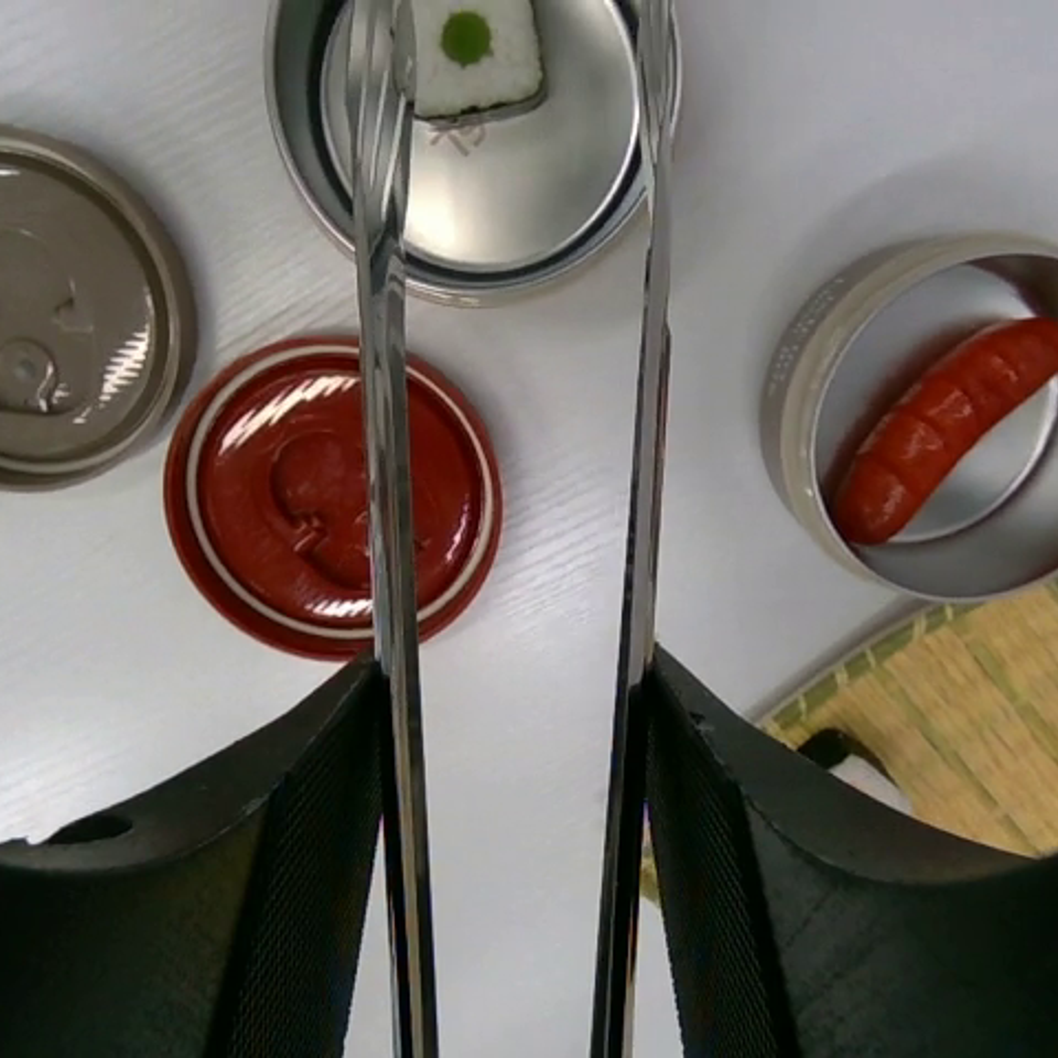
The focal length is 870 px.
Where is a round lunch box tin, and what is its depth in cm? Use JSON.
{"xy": [1045, 483], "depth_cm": 30.5}
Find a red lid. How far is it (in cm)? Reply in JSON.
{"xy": [265, 463], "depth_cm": 30.2}
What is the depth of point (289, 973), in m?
0.077
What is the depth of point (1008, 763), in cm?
35.5
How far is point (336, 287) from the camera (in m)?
0.291
